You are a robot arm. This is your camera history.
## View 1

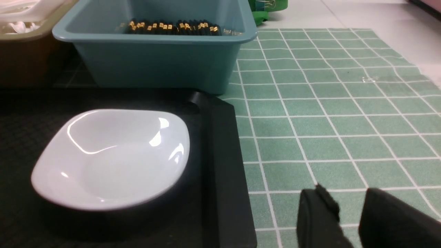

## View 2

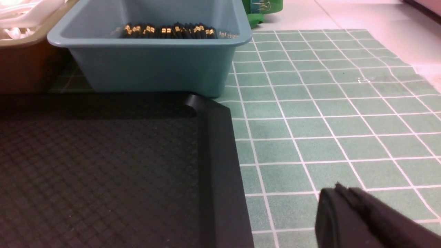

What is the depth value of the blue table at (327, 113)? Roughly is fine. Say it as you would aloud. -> forty-one centimetres
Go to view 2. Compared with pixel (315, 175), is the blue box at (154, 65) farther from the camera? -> yes
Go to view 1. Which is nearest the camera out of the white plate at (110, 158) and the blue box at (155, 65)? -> the white plate
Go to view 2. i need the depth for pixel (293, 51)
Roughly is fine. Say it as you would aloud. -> fifty-six centimetres
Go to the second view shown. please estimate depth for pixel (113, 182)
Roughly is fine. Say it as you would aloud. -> thirty centimetres
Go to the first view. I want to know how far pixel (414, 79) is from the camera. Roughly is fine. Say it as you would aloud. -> forty-nine centimetres
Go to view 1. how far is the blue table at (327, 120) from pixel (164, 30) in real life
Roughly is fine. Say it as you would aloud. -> thirty-three centimetres
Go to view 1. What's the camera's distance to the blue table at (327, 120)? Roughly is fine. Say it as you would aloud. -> forty centimetres
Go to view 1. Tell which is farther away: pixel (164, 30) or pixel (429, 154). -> pixel (164, 30)
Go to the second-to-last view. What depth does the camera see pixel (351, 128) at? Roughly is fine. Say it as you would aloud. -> thirty-eight centimetres
